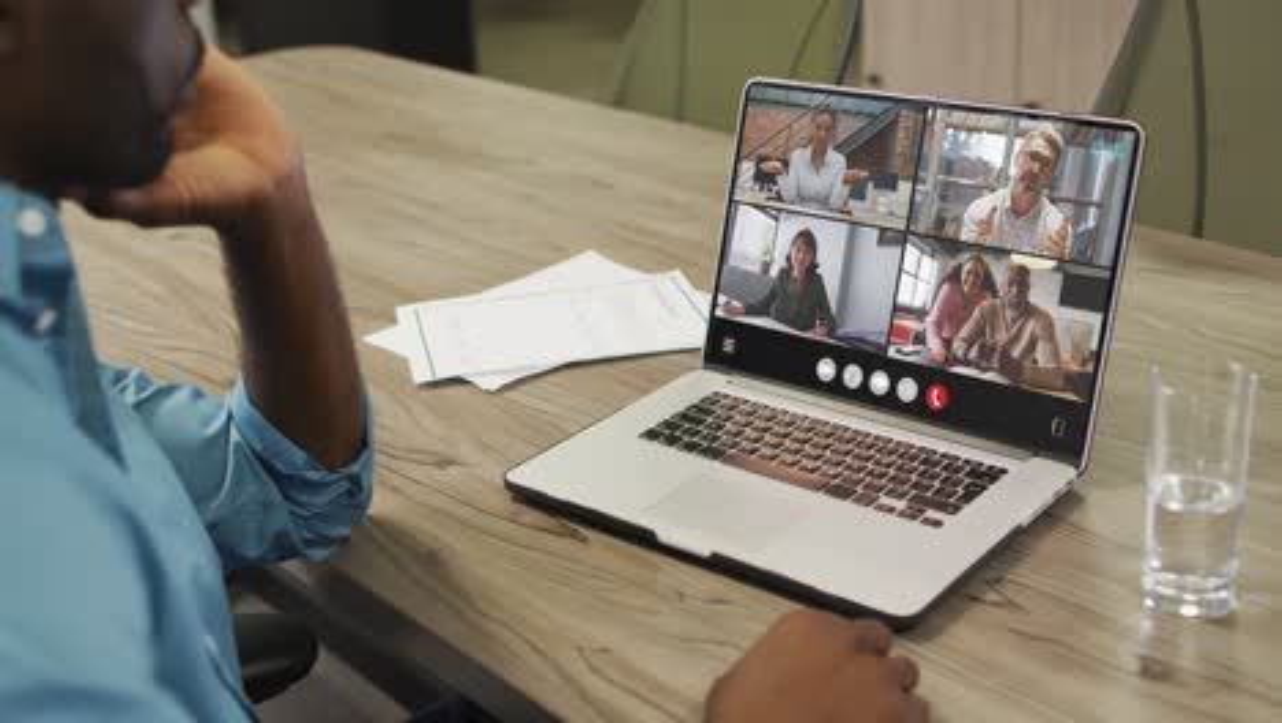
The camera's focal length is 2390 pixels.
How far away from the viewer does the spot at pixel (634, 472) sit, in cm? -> It's roughly 173 centimetres from the lens.
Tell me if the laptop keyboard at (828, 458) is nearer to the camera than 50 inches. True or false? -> False
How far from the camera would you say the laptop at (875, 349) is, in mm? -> That's 1775 millimetres.
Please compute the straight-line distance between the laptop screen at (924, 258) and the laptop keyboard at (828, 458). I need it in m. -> Roughly 0.16 metres.
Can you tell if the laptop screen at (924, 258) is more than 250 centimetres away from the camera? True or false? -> False
